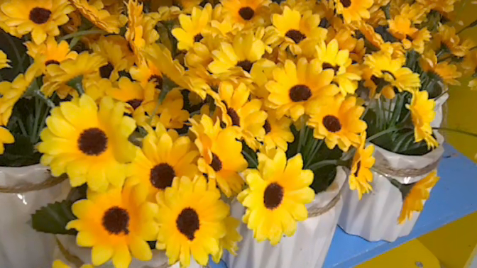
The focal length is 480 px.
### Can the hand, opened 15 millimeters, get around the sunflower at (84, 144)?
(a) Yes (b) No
(b)

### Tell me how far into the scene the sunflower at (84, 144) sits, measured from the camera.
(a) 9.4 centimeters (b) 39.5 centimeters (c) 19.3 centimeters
(c)

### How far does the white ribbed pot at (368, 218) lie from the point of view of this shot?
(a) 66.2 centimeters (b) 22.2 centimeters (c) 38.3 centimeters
(c)

